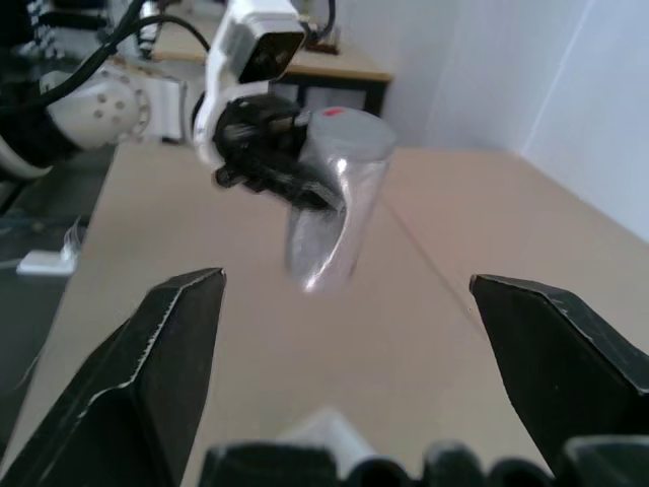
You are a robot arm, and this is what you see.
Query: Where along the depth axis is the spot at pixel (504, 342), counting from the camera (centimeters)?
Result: 8.5 centimeters
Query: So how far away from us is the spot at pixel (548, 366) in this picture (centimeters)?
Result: 7.2 centimeters
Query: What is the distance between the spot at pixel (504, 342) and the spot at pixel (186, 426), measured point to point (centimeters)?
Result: 6.6 centimeters
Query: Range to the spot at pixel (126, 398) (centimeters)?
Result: 5.7 centimeters
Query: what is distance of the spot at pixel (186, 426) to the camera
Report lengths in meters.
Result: 0.073 meters
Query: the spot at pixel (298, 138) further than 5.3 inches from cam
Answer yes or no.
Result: yes
